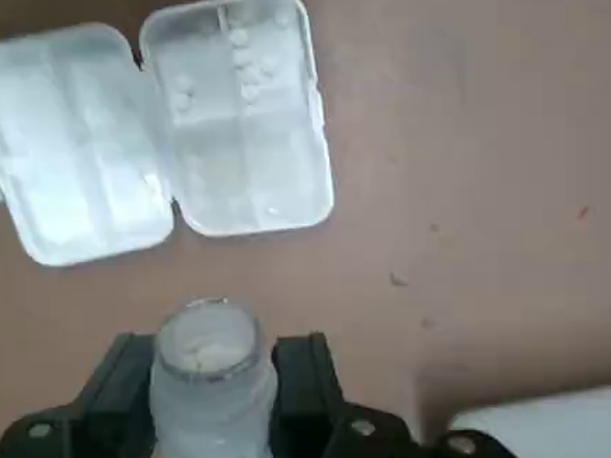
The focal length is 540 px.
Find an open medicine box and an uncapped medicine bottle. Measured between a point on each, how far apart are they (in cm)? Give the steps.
Open medicine box: at (67, 149), depth ≈ 25.7 cm
Uncapped medicine bottle: at (208, 422), depth ≈ 11.0 cm
Difference across the image ≈ 10.3 cm
Depth difference = 25.7 - 11.0 = 14.7 cm
Straight-line distance = √(difference across the image² + depth difference²) = √(10.3² + 14.7²) = 17.9 cm
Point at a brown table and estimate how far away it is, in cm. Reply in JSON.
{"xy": [503, 14], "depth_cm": 24.6}
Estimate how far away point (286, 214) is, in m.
0.262
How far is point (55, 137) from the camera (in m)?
0.254
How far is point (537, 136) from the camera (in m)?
0.267
